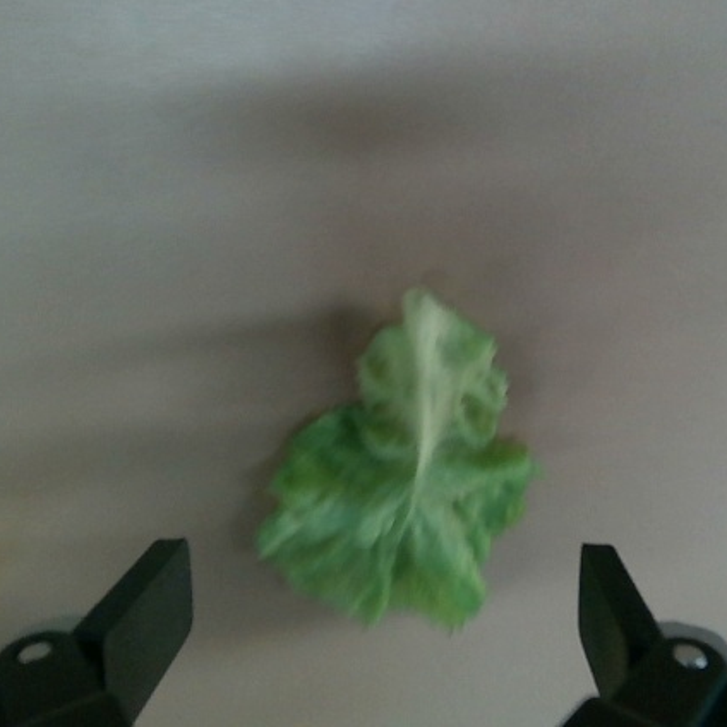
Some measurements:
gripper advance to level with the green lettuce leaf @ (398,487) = 117 millimetres
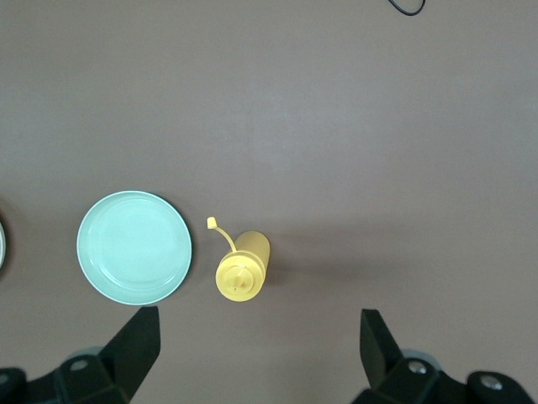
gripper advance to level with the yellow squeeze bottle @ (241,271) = 262 millimetres
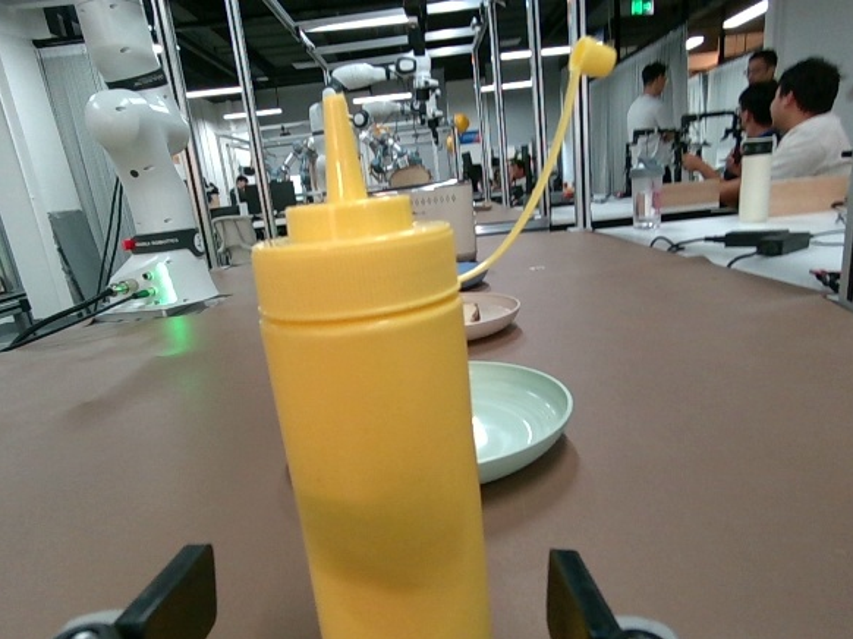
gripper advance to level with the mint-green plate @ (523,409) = 254 millimetres
